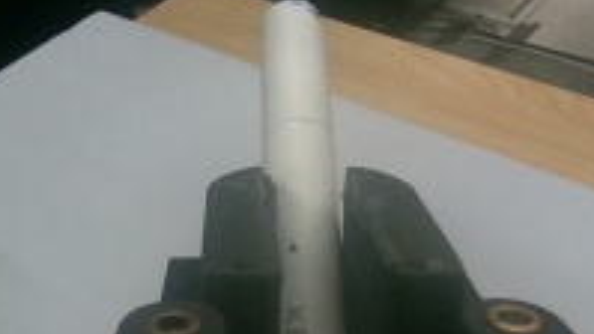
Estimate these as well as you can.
[request] Give a pixel on a white marker pen, and its distance along the optical axis in meters.
[reply] column 305, row 171, 0.106 m
[request] hey which is further back, point column 377, row 186 or point column 562, row 311
[reply] point column 562, row 311
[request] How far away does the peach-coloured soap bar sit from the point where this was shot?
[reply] not in view
[request] Guess how far point column 302, row 129 is from the lens.
[reply] 0.112 m
